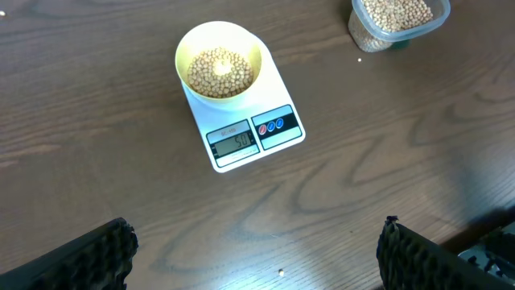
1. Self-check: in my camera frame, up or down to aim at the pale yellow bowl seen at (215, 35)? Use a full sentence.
In the camera picture, the vertical way to aim at the pale yellow bowl is up.
